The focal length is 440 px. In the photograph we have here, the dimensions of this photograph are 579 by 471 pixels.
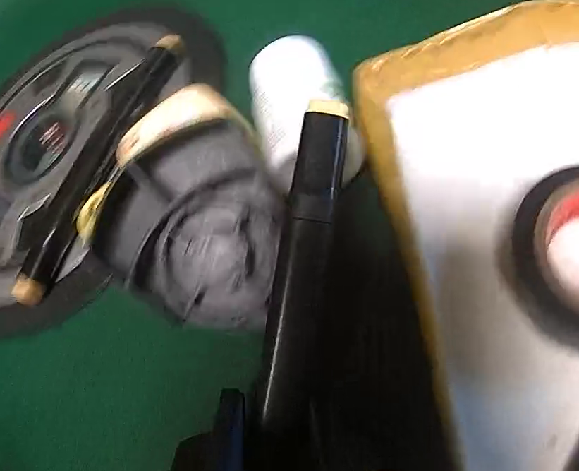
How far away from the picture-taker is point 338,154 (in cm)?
11.8

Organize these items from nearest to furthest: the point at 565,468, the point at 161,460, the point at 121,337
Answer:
the point at 565,468
the point at 161,460
the point at 121,337

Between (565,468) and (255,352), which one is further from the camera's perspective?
(255,352)

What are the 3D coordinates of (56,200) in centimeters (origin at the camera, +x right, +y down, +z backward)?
(-9.8, -1.7, -16.6)

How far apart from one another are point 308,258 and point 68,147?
14.2cm

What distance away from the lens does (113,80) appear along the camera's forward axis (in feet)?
0.650

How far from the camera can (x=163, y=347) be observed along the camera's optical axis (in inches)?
5.16

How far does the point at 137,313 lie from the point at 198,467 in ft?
0.234

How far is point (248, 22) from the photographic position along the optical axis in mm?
191

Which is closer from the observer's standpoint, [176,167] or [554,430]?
[554,430]

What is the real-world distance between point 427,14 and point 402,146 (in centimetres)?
8.0

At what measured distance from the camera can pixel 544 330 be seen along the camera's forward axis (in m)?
0.103

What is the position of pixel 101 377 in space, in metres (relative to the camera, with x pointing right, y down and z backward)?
(-0.064, 0.047, -0.132)

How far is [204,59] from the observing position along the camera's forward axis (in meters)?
0.186

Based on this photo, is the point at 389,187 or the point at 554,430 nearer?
the point at 554,430

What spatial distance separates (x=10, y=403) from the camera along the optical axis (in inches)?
5.36

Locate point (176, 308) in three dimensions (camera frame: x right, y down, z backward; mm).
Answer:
(-32, 20, -120)

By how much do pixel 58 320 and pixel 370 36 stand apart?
170mm

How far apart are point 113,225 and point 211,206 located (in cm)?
3.2

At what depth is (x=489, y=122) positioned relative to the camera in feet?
0.432

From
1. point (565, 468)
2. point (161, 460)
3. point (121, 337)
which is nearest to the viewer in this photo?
point (565, 468)

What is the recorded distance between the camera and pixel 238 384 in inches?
4.74

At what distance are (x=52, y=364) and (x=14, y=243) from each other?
0.066m
